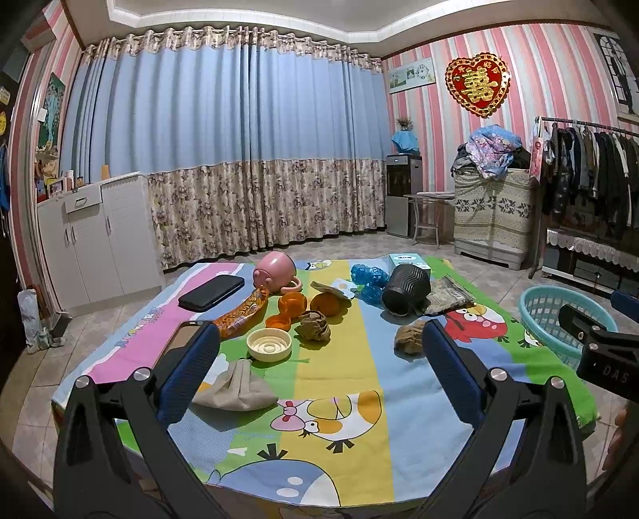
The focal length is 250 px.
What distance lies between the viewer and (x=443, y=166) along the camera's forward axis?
8.385ft

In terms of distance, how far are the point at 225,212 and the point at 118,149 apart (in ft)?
4.229

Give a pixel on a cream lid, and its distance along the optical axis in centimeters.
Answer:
(268,344), 32.2 centimeters

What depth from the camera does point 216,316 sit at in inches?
15.78

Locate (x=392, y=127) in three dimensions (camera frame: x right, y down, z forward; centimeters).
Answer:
(102.5, -176.0, 302.3)

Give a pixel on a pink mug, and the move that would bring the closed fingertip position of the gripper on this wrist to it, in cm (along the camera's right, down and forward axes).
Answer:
(274, 272), offset (-8.9, 0.1, 35.2)

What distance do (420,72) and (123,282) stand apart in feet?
12.711

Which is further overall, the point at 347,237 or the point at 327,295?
the point at 347,237

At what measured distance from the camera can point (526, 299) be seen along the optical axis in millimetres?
348

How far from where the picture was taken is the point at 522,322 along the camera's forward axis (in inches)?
11.98

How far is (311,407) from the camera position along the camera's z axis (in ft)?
0.671

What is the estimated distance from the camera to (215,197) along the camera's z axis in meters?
2.213

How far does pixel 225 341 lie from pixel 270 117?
2533mm

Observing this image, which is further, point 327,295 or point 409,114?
point 409,114

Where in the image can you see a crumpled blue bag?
[370, 278]

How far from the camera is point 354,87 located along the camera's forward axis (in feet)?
8.727

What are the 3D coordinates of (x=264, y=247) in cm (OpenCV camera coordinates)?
(-58.9, -7.2, 260.1)

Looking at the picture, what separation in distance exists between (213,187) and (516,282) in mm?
2785

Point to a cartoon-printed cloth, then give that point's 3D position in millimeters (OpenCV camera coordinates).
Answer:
[332, 371], at (15, 142, 274)

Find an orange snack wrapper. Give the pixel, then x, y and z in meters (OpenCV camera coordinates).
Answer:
(244, 311), at (-0.126, 0.097, 0.394)

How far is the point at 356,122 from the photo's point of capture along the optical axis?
2.780 metres

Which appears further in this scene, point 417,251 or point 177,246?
point 417,251
